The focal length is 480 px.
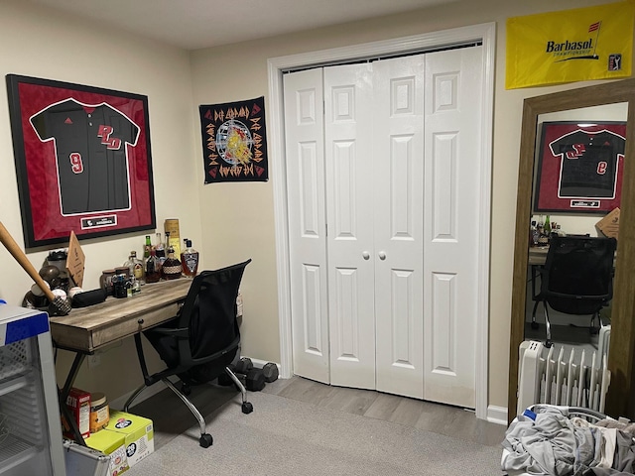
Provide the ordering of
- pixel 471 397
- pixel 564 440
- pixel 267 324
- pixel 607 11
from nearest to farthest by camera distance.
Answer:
pixel 564 440 → pixel 607 11 → pixel 471 397 → pixel 267 324

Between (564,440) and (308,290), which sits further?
(308,290)

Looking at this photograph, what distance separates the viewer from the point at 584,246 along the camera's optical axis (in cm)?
236

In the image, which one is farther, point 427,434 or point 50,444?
point 427,434

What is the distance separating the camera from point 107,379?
9.52ft

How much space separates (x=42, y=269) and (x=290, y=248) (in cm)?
149

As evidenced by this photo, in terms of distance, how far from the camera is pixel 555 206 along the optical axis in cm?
242

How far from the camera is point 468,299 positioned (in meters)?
2.82

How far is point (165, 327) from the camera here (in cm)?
276

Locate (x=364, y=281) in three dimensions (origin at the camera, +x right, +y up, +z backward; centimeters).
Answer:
(30, -28, -311)

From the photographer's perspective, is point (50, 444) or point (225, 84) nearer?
point (50, 444)

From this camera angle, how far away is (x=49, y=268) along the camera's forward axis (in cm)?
249

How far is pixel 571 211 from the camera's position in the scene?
93.5 inches

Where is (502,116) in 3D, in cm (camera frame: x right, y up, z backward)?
(98, 64, -257)

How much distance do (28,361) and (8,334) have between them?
225 millimetres

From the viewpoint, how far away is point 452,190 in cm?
277

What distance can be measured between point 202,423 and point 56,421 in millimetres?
795

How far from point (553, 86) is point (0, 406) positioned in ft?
9.91

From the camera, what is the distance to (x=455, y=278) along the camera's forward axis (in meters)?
2.85

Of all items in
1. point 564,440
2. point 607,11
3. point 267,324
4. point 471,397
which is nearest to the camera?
point 564,440

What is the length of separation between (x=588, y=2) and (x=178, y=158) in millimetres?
2542

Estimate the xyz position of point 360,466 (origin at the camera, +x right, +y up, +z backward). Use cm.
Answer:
(21, -114, -241)

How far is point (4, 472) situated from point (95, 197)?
1.42m
